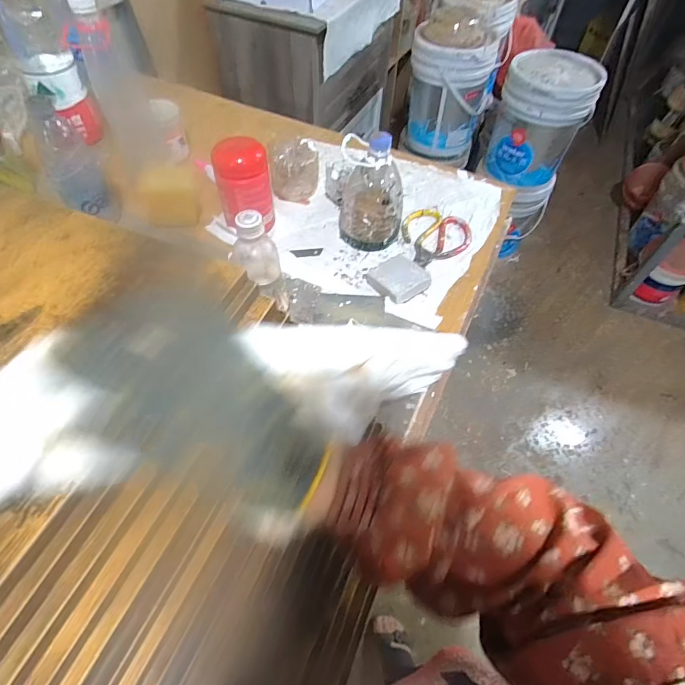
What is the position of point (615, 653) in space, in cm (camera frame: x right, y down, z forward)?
(12.2, 13.9, 18.5)

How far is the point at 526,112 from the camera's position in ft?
4.482

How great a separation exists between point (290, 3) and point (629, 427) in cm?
171.5

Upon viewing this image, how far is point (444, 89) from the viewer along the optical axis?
1.486 metres

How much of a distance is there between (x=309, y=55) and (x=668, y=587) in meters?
1.431

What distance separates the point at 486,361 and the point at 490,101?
1.250m

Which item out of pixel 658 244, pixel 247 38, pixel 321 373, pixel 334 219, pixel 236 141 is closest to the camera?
pixel 321 373

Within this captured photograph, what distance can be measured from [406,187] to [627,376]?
4.101 feet

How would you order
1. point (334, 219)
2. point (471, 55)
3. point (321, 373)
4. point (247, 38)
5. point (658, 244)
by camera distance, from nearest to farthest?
1. point (321, 373)
2. point (334, 219)
3. point (247, 38)
4. point (471, 55)
5. point (658, 244)

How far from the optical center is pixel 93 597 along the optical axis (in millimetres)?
220

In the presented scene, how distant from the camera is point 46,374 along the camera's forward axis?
0.216m

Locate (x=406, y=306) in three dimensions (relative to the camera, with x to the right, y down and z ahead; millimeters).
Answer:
(96, -54, 617)

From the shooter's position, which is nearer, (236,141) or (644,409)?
(236,141)

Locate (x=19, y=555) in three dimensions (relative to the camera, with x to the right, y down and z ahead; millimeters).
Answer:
(-154, 102, 197)

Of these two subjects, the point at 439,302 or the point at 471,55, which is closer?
the point at 439,302

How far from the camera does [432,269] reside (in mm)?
663

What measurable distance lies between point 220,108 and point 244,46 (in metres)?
0.592

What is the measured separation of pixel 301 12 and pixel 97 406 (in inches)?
55.22

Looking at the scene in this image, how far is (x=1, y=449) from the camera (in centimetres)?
19.9

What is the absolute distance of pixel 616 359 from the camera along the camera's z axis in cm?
156.3

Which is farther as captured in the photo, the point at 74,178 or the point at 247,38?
the point at 247,38

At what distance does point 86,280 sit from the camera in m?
0.299

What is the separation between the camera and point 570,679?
0.190m
